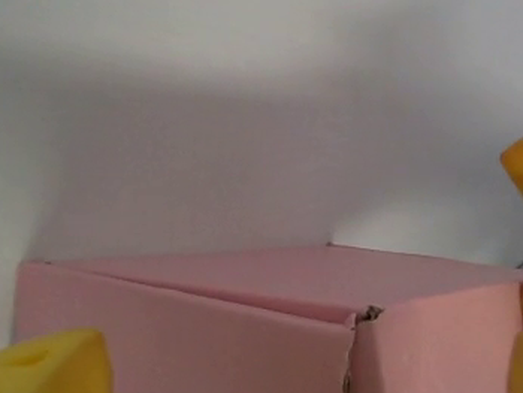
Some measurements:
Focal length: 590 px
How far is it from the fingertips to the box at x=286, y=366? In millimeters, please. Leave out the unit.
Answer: 9
